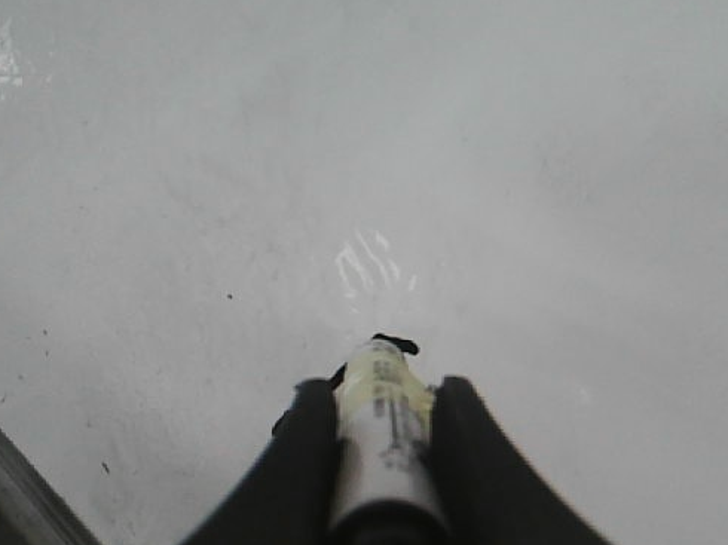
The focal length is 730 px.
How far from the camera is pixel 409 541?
3.37 inches

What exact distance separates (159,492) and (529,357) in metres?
0.131

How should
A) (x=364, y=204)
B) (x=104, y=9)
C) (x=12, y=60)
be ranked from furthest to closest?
1. (x=12, y=60)
2. (x=104, y=9)
3. (x=364, y=204)

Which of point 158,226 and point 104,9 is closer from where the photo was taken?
point 158,226

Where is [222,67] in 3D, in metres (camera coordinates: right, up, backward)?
(-0.050, 0.072, -0.256)

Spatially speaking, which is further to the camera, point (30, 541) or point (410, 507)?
point (30, 541)

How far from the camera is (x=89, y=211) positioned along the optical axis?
0.915ft

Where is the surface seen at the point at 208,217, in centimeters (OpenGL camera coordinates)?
(-5.3, 1.9, -24.9)

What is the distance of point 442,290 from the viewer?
0.662 feet

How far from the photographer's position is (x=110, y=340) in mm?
263

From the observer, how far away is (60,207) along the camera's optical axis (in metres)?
0.289

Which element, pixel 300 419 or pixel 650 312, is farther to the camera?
pixel 650 312

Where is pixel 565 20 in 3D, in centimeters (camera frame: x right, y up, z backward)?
(5.4, 6.8, -19.3)

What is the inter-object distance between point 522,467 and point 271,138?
17.5 cm

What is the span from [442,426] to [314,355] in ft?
0.416

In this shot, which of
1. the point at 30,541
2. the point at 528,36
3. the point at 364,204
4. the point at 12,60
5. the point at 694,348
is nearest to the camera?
the point at 694,348

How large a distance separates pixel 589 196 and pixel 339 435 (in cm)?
11.3

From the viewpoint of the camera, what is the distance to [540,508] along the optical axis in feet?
0.256

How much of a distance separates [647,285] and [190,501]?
153 mm

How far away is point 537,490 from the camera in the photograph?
0.081m

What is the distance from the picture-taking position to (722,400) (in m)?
0.163

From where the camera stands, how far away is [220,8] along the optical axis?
0.853 feet

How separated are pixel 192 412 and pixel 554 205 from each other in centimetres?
13.3
